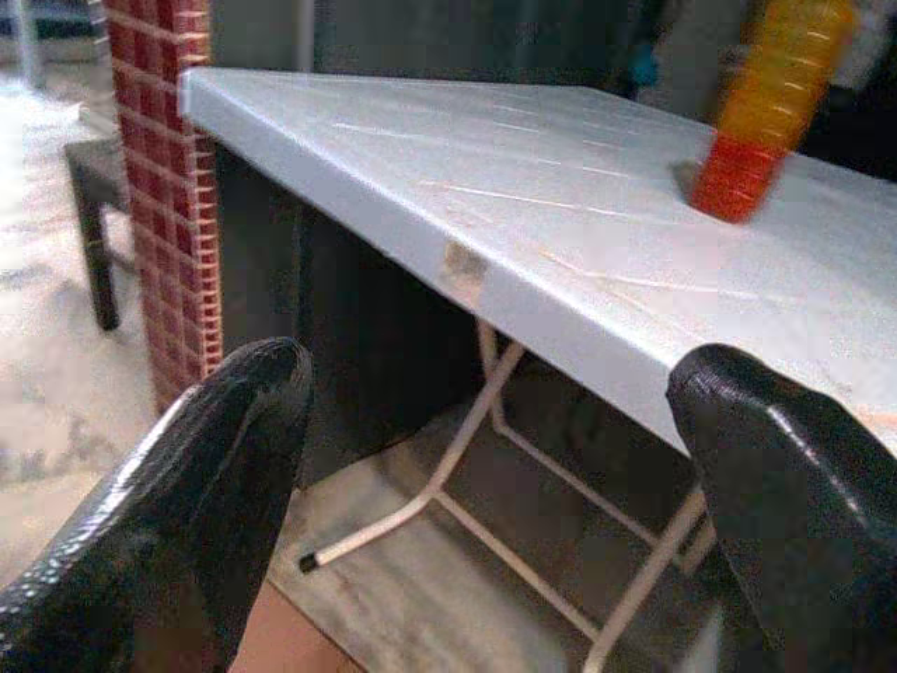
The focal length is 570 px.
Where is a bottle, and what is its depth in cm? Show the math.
Location: (770, 105)
Edge pixels: (728, 84), (810, 121)
Apparent span = √((810 − 728)² + (121 − 84)²) = 90 px
Physical span ≈ 6.4 cm
Depth = focal length × physical span ÷ apparent span = 570 × 6.4 ÷ 90 = 40.5 cm
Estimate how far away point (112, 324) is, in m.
1.240
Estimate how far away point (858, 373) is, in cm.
27.8
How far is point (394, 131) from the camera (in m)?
0.481
